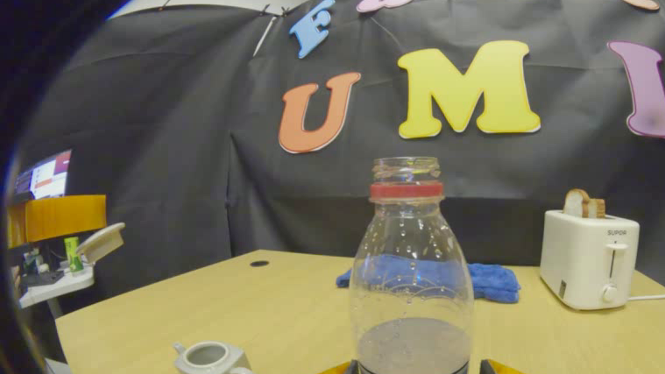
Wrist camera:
Q: Say which is nearer to the lens: the spot at pixel 544,285 or the spot at pixel 219,122.
A: I'd say the spot at pixel 544,285.
Q: Tell me the depth offset from the spot at pixel 593,77 to the spot at pixel 310,58. A rough figure will do.
A: Just about 67 centimeters.
Q: Would you say the spot at pixel 300,113 is behind the spot at pixel 513,94, depth-wise, from the camera's view? Answer yes or no.
A: Yes
Q: what depth is the spot at pixel 474,48 at
A rough figure will do.
A: 63 centimeters from the camera.
Q: Measure the spot at pixel 310,58 to the spot at pixel 219,122, straight line. A rough figure will do.
A: Looks like 49 centimeters.
